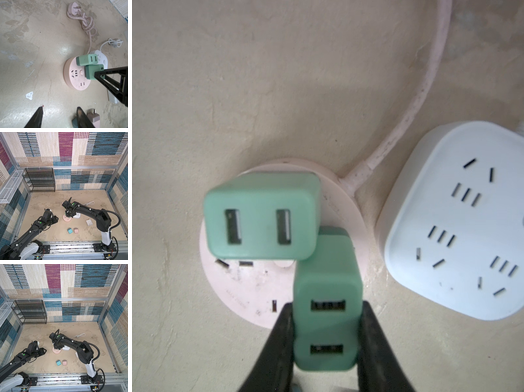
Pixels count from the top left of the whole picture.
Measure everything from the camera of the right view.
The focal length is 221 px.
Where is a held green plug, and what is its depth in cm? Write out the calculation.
Location: (326, 305)
Endpoints: (293, 298), (362, 300)
Size in the image = sqrt((362 - 293)**2 + (300 - 298)**2) = 69 px
Real size ~ 2.4 cm
Depth = focal length * real size / size in the image = 221 * 2.4 / 69 = 7.7 cm
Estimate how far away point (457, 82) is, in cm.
13.4
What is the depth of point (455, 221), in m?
0.122
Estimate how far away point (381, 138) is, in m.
0.142
